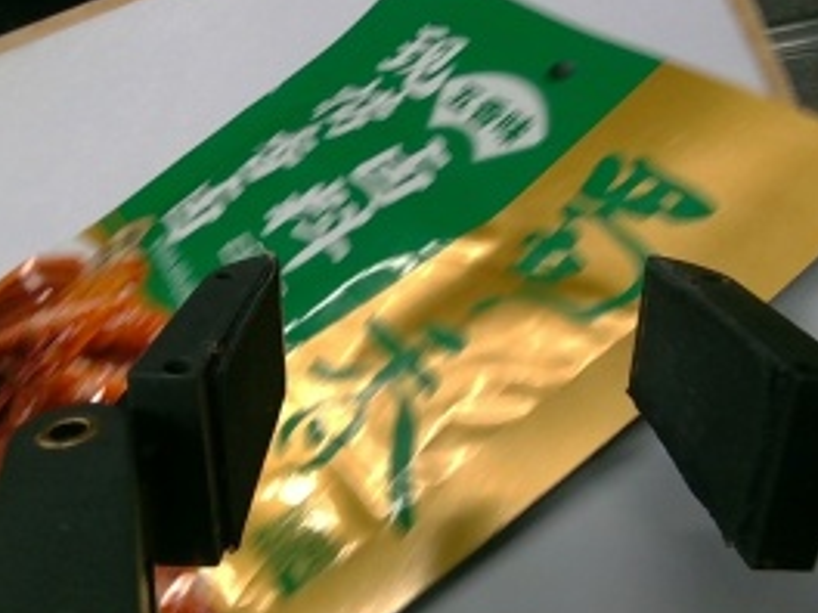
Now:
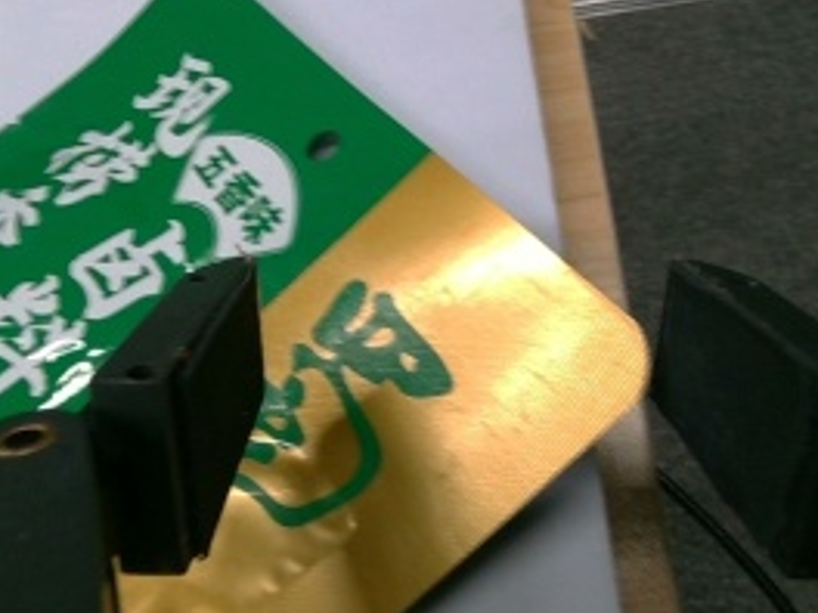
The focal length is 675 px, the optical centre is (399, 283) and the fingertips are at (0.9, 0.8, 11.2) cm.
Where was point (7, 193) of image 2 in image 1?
[282, 135]
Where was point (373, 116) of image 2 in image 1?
[603, 45]
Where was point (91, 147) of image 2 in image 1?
[348, 98]
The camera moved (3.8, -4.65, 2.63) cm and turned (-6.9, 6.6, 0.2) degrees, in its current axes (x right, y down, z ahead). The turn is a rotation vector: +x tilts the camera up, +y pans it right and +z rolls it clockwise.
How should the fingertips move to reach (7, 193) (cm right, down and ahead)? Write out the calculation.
Match in image 1: (282, 135)
Lens distortion: small
With the camera's turn undone = (282, 135) rotated by (6.9, -6.6, -0.2) degrees = (193, 42)
Disparity in x = 193 − 7 = 186 px
Pixels from centre = 193 − 399 = -206 px
Depth = (focal length × move right − pixels from centre × move ahead) / disparity = (675 × 3.8 − (-206) × 2.63) / 186 = (2565 − (-541.78)) / 186 = 3106.78 / 186 = 16.7 cm
Right of the camera = (x − centre x) × depth / focal length = (7 − 399) × 16.7 / 675 = -9.7 cm
Down from the camera = (y − centre y) × depth / focal length = (193 − 283) × 16.7 / 675 = -2.2 cm
Offset = (right, down, depth) − fingertips = (-9.7, -2.2, 16.7) − (0.9, 0.8, 11.2) = (-10.6, -3.0, 5.5) cm
Would the fingertips close on that exact spot? no
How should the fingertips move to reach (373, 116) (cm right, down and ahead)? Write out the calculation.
Match in image 1: (603, 45)
Lens distortion: small
With the camera's turn undone = (603, 45) rotated by (6.9, -6.6, -0.2) degrees = (528, -43)
Disparity in y = -43 − 116 = -159 px
Pixels from centre = -43 − 283 = -326 px
Depth = (focal length × move down − pixels from centre × move ahead) / disparity = (675 × (-4.65) − (-326) × 2.63) / (-159) = (-3138.75 − (-857.38)) / (-159) = -2281.37 / (-159) = 14.3 cm
Right of the camera = (x − centre x) × depth / focal length = (373 − 399) × 14.3 / 675 = -0.6 cm
Down from the camera = (y − centre y) × depth / focal length = (116 − 283) × 14.3 / 675 = -3.5 cm
Offset = (right, down, depth) − fingertips = (-0.6, -3.5, 14.3) − (0.9, 0.8, 11.2) = (-1.5, -4.3, 3.1) cm
Would the fingertips close on that exact spot? no
